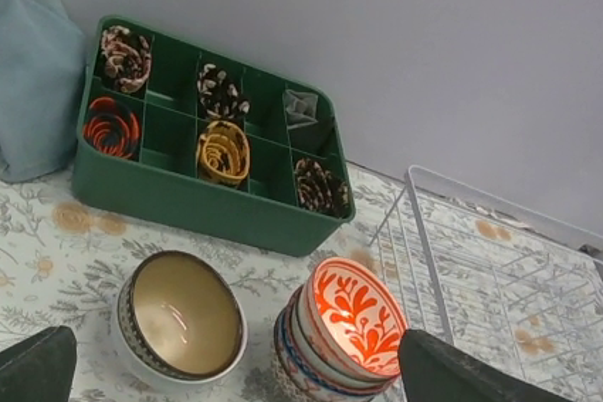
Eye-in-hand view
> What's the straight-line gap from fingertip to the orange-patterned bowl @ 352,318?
~39cm
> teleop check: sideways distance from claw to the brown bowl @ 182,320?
Left: 5cm
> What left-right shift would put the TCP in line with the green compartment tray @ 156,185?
Left: 8cm
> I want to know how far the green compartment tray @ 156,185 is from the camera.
~54cm
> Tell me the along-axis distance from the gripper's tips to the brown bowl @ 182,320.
~21cm
